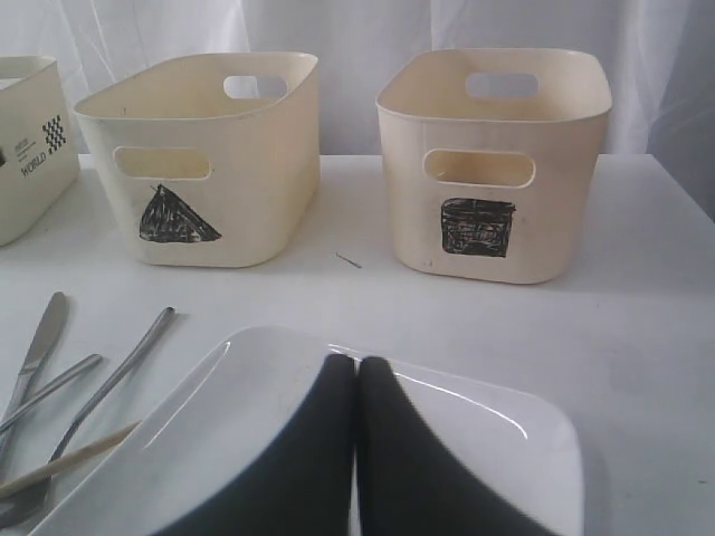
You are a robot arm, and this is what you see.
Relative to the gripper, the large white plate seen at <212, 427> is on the left.
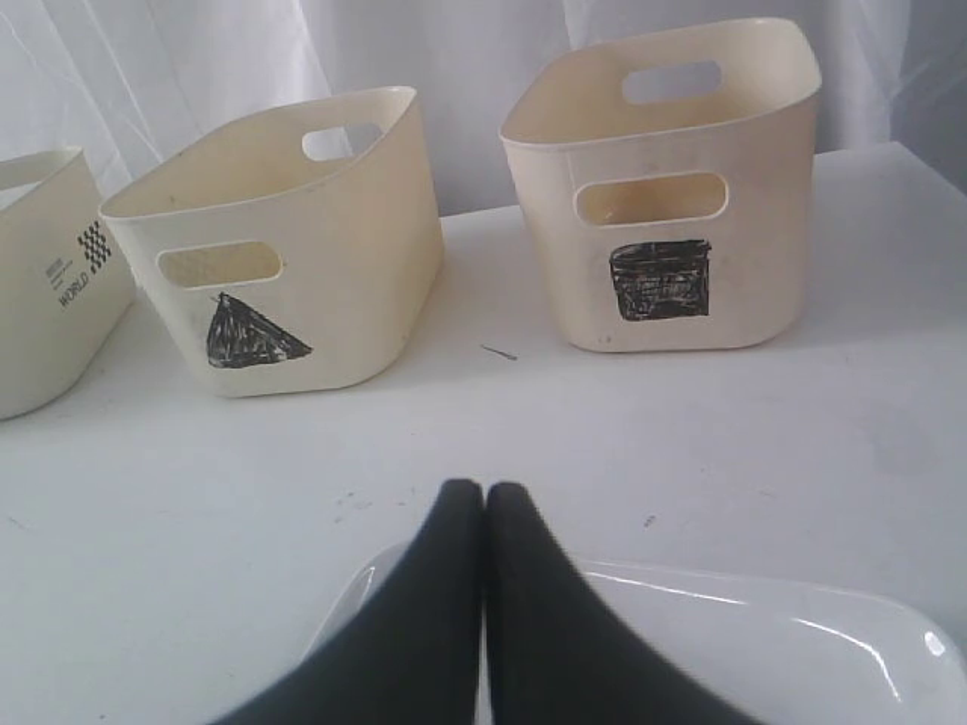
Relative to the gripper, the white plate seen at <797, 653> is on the right.
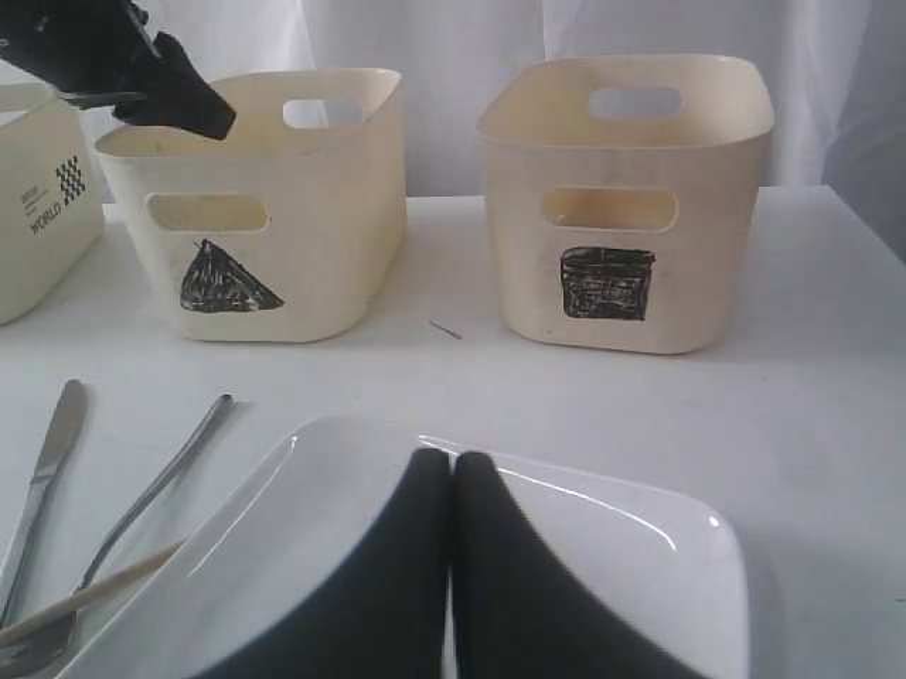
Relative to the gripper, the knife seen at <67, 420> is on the left.
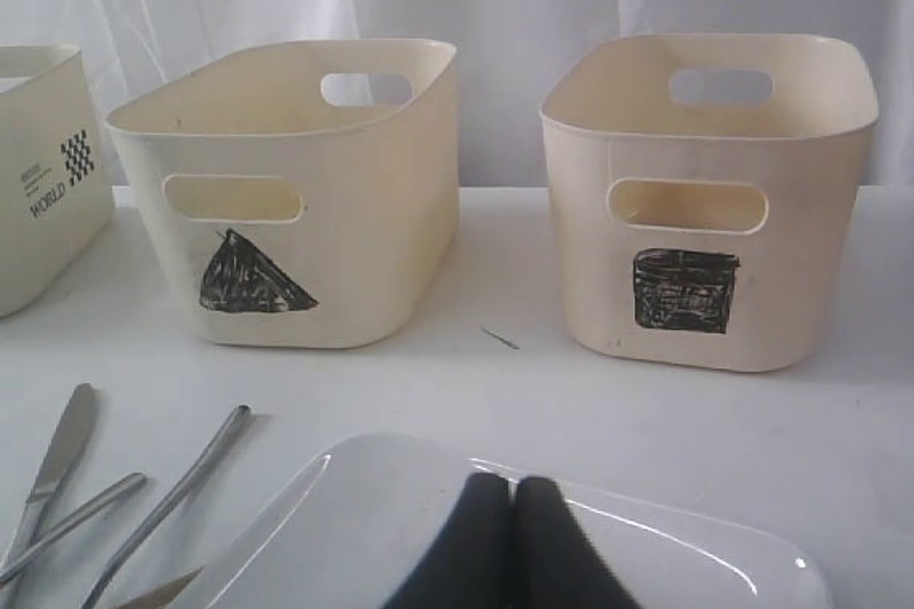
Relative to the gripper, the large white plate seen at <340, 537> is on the left.
